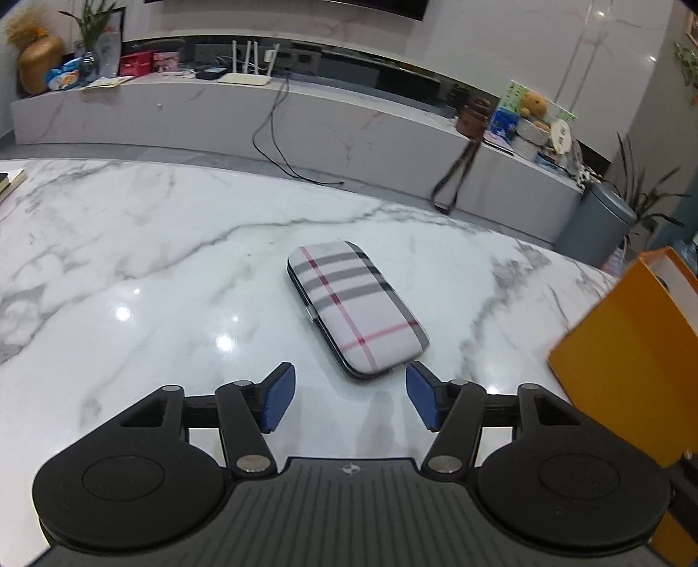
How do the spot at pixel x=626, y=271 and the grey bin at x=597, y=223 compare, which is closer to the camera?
spot at pixel x=626, y=271
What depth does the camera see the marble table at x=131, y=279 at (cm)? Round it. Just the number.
20
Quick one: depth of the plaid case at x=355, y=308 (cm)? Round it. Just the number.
20
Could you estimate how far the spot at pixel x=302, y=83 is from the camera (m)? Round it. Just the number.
1.11
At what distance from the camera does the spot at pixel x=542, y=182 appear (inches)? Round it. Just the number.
44
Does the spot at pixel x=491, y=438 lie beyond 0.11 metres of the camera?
Yes
